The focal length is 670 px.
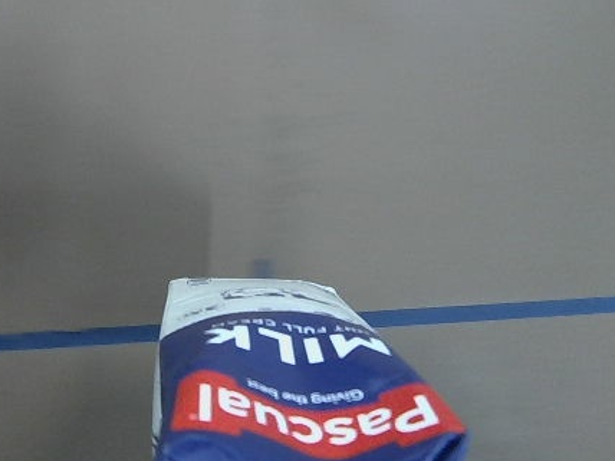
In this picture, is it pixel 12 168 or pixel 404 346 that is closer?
pixel 12 168

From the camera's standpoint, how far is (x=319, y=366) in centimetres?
18.0

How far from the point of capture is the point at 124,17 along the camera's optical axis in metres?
0.35

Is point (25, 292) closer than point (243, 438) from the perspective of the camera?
No

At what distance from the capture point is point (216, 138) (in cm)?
36.6

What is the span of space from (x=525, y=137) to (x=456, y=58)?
6.3 cm

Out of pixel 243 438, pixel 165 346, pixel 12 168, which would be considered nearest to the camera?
pixel 243 438

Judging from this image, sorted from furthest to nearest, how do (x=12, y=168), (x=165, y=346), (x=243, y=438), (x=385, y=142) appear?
(x=385, y=142) > (x=12, y=168) > (x=165, y=346) > (x=243, y=438)

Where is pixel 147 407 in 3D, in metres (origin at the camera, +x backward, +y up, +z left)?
(-0.367, -0.097, 0.088)

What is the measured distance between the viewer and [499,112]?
40.1 cm

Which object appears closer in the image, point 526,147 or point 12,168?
point 12,168

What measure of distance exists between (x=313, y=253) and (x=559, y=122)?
0.551ft

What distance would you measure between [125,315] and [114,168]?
8.0 centimetres

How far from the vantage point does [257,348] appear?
0.18m

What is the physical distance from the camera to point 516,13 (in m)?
0.40

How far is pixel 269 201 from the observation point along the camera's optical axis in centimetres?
37.5

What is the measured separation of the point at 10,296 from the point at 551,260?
0.31 metres

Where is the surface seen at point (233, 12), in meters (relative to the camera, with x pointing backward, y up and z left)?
(-0.364, 0.121, 0.041)

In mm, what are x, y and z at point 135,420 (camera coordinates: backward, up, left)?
(-366, -104, 94)

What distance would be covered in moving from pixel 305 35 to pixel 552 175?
17.0 cm

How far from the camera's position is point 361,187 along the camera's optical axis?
0.39m

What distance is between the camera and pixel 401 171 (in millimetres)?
390

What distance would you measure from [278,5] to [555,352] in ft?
0.86
